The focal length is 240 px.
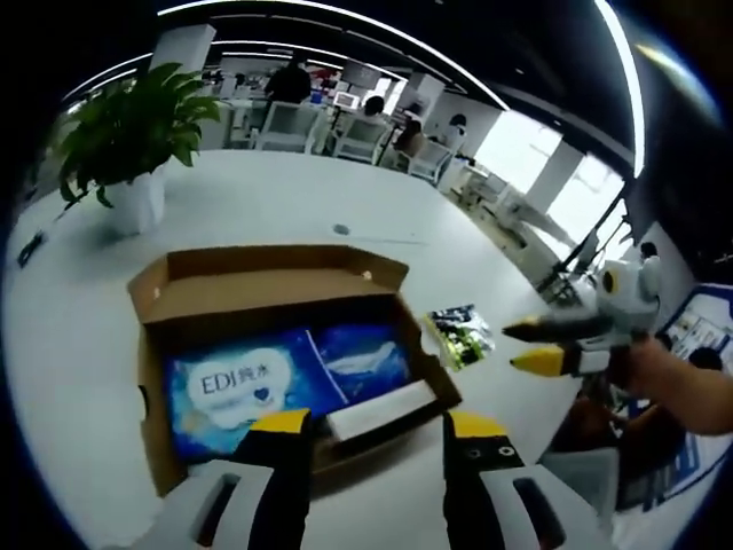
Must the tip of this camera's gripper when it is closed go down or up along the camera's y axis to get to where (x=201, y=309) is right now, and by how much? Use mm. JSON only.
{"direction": "up", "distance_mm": 37}

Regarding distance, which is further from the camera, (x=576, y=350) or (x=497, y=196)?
(x=497, y=196)

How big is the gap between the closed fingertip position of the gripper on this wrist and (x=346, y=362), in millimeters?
136

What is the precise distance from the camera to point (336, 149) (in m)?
2.186

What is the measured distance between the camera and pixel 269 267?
345 millimetres

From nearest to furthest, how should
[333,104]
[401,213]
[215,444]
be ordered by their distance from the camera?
[215,444]
[401,213]
[333,104]

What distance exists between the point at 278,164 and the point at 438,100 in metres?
6.546

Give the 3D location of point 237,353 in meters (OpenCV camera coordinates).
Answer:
(-0.145, 0.059, 0.213)

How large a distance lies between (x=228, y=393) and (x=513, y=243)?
454.8 cm

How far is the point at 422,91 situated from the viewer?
164.67 inches

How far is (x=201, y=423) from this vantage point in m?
0.155

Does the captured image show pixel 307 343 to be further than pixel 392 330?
No

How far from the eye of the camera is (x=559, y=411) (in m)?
0.391

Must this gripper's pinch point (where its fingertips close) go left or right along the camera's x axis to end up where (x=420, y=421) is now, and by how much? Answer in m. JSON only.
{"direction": "right", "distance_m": 0.046}

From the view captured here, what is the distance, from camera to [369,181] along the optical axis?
83.0 cm

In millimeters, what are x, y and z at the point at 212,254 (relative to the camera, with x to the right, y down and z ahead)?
(-240, -60, 285)

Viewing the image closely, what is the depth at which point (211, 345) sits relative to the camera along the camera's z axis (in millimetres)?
206

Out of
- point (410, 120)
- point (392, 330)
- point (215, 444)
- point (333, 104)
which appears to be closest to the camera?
point (215, 444)

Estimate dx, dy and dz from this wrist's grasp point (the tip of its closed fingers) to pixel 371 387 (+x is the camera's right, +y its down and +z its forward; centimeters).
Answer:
(-0.5, 4.8, 12.1)

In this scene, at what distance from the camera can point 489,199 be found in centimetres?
406.2

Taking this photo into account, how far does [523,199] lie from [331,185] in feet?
15.714

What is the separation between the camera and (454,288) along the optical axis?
0.538m

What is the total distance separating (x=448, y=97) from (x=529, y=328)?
6926 mm

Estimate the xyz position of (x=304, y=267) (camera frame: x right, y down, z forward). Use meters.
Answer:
(-0.121, -0.047, 0.379)

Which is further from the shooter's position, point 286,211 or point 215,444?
point 286,211

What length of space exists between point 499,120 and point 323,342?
20.153 feet

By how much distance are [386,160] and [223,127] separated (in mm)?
2232
